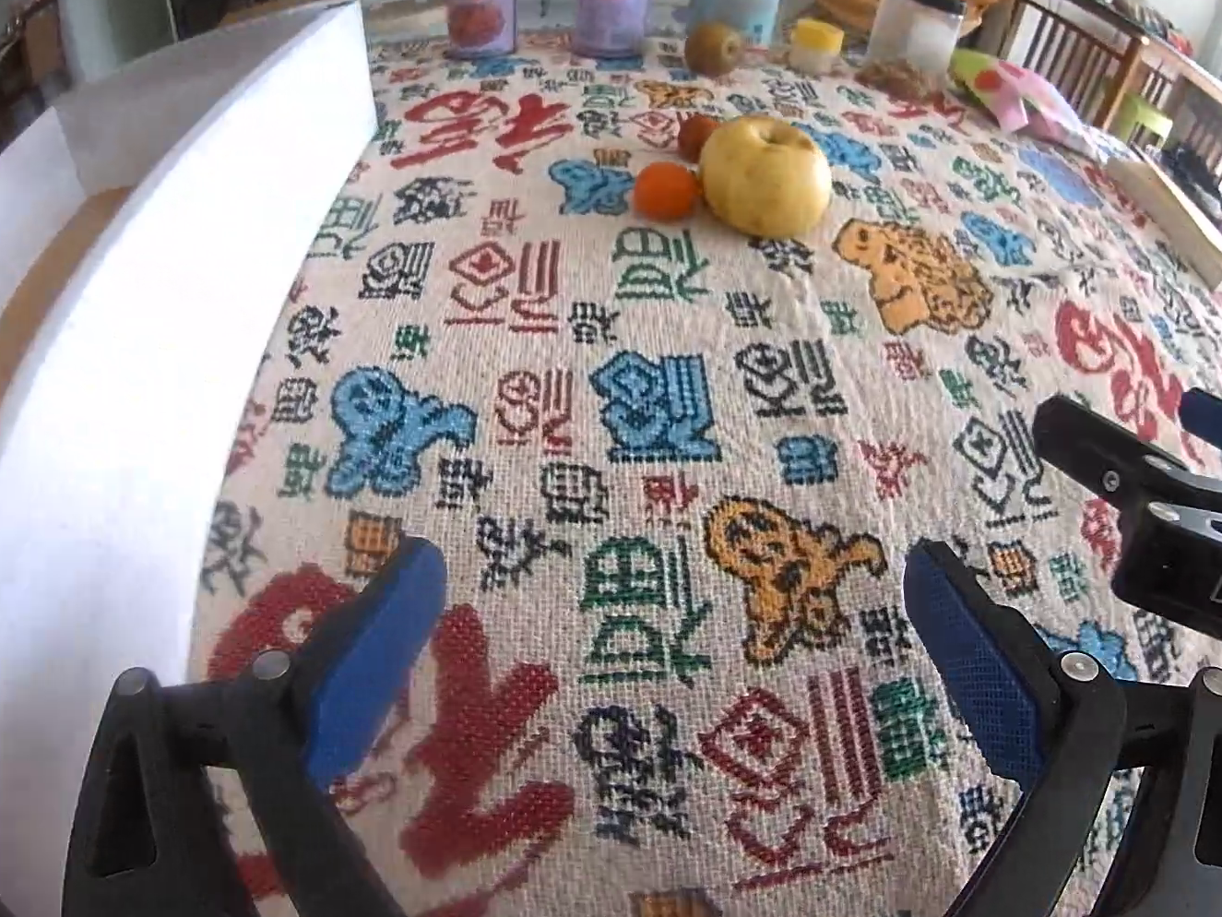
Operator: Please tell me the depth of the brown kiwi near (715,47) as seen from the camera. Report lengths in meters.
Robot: The depth is 0.403 meters.
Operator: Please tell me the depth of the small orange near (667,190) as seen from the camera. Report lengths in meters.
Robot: The depth is 0.272 meters.
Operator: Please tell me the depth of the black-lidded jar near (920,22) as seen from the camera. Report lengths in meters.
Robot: The depth is 0.418 meters.
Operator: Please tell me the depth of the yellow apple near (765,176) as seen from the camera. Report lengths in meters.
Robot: The depth is 0.251 meters.
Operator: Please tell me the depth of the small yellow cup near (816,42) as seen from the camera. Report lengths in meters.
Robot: The depth is 0.445 meters.
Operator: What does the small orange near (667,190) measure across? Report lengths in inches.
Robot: Close to 1.4 inches.
